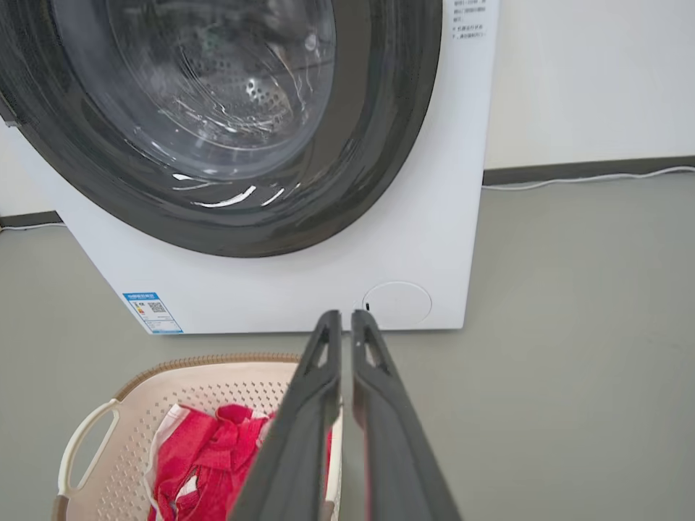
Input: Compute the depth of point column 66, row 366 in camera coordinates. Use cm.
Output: 64.9 centimetres
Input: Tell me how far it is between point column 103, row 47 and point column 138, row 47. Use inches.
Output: 1.6 inches
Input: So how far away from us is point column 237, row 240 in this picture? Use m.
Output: 0.464 metres
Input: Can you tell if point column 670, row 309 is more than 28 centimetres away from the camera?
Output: yes
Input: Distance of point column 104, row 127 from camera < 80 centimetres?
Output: yes
